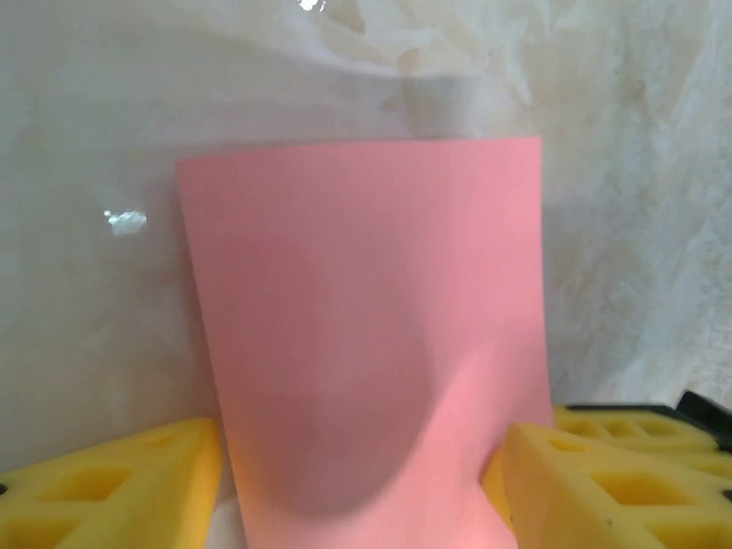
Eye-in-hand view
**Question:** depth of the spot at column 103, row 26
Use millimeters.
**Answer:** It's 75 mm away.

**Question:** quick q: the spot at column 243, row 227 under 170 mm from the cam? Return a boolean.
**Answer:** true

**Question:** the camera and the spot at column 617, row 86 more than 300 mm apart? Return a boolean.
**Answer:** false

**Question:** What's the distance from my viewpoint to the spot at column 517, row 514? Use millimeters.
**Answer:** 87 mm, roughly.

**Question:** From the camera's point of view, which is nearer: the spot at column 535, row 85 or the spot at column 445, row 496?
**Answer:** The spot at column 445, row 496.

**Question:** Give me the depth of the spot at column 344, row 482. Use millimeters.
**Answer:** About 97 mm.

